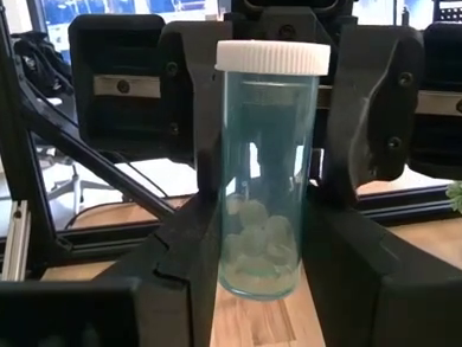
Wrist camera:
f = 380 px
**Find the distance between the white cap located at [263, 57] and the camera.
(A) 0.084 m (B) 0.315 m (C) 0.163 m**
A

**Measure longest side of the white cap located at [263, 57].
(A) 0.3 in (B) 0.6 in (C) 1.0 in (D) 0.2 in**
C

